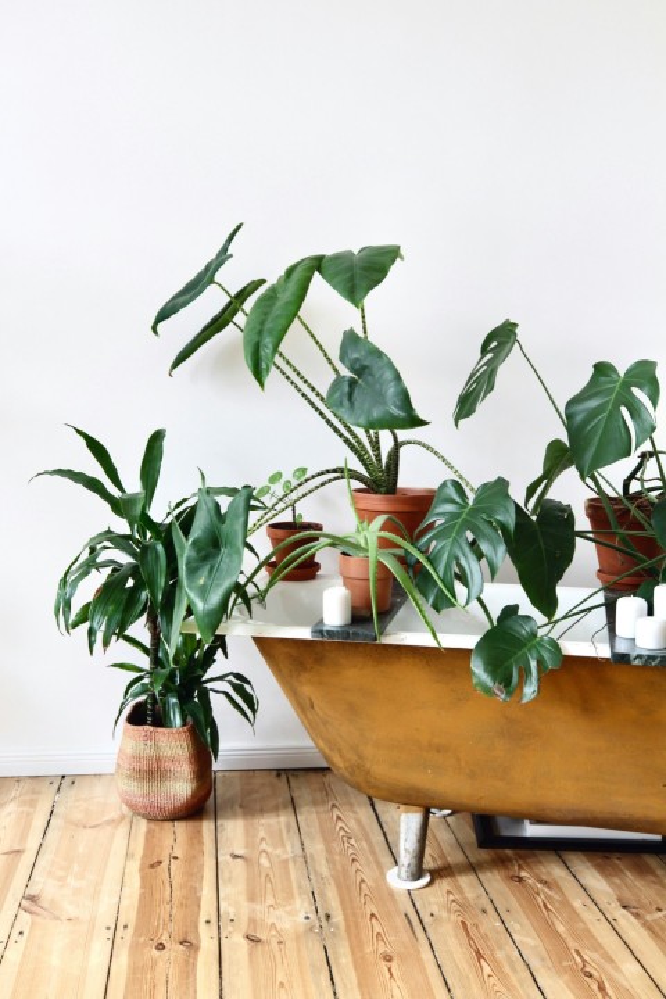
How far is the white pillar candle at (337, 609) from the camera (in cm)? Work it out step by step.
Edge pixels: (337, 585), (337, 628)
Real size ≈ 8.2 cm
Size in the image = 628 − 585 = 43 px
Focal length ≈ 1030 px
Depth = focal length × real size / size in the image = 1030 × 8.2 / 43 = 196.4 cm
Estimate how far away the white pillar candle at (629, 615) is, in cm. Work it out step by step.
Edge pixels: (631, 595), (631, 640)
Real size ≈ 8.1 cm
Size in the image = 640 − 595 = 45 px
Depth = focal length × real size / size in the image = 1030 × 8.1 / 45 = 185.4 cm
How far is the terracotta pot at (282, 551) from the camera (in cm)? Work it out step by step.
Edge pixels: (294, 521), (294, 581)
Real size ≈ 14.4 cm
Size in the image = 581 − 521 = 60 px
Depth = focal length × real size / size in the image = 1030 × 14.4 / 60 = 247.2 cm
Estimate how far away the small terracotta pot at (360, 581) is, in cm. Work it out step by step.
Edge pixels: (362, 557), (362, 617)
Real size ≈ 12.0 cm
Size in the image = 617 − 557 = 60 px
Depth = focal length × real size / size in the image = 1030 × 12.0 / 60 = 206.0 cm
